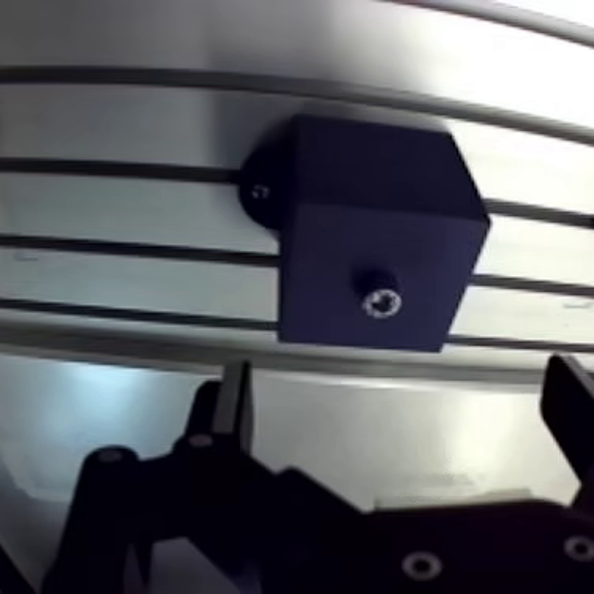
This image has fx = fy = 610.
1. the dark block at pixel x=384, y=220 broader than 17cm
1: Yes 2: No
2
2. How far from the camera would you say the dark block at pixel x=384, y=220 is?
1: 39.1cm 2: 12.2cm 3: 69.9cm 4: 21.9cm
4
